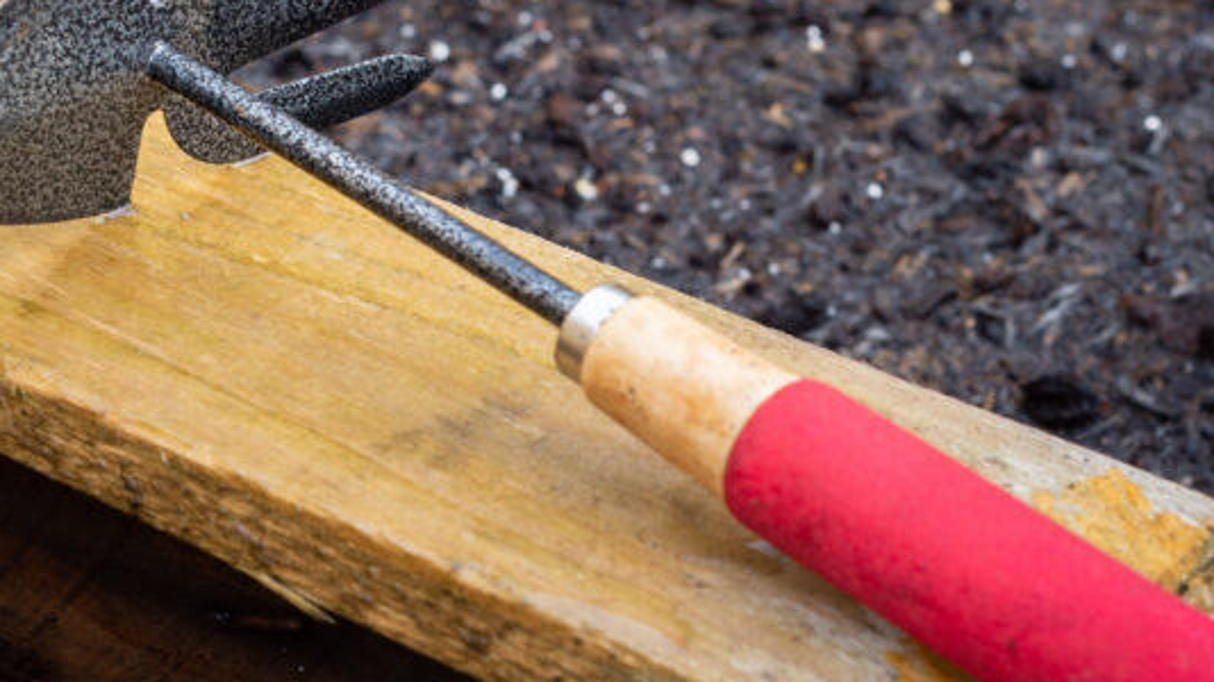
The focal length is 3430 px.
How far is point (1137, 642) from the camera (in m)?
0.491
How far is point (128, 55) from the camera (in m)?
0.584
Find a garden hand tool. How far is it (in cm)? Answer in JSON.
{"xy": [664, 383], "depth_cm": 52.7}
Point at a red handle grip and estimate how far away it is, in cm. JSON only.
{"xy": [1021, 601], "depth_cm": 49.9}
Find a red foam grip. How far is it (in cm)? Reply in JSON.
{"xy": [990, 583], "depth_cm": 50.1}
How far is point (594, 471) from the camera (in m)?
0.558
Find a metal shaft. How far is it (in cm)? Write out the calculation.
Position in the image: (360, 180)
Opposite edges: (151, 55), (571, 305)
Size in pixels = √((571 − 151)² + (305 − 55)²) = 489 px
Actual size ≈ 8.1 cm
Depth = focal length × actual size ÷ size in pixels = 3430 × 8.1 ÷ 489 = 56.8 cm
